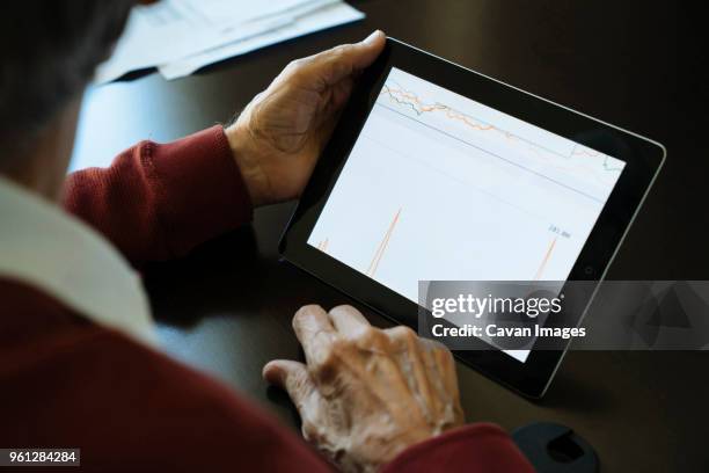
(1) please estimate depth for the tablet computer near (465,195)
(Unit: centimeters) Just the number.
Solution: 85.7
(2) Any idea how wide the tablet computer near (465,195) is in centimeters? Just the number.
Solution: 25.5
